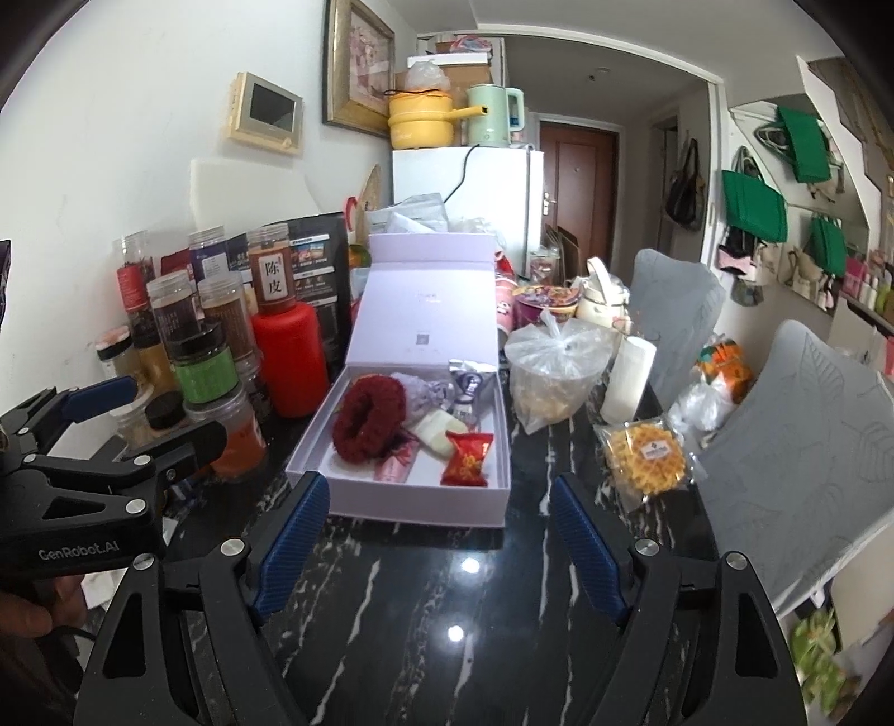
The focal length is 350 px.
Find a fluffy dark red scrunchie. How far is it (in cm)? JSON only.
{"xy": [374, 404], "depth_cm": 37.5}
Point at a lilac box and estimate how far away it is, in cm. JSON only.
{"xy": [429, 298], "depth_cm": 54.8}
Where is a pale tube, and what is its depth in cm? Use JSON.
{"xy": [635, 359], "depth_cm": 40.0}
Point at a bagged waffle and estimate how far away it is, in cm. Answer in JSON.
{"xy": [643, 454], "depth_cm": 33.0}
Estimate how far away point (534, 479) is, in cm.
38.0
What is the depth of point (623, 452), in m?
0.346
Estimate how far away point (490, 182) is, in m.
0.986
